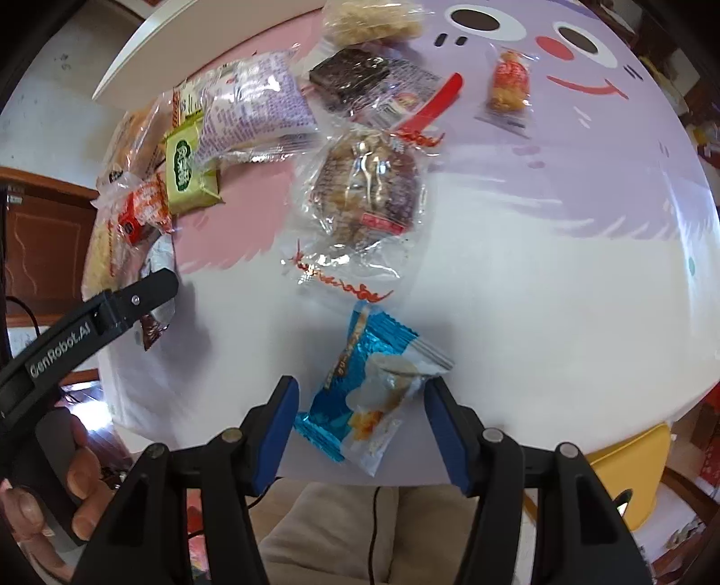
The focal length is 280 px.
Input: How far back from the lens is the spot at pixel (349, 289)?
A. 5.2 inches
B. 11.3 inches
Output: A
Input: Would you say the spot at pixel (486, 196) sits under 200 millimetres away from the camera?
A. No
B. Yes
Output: B
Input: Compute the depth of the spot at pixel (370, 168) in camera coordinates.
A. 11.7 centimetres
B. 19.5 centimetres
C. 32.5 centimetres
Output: A
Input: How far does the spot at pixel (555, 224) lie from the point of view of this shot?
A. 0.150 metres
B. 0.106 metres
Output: B
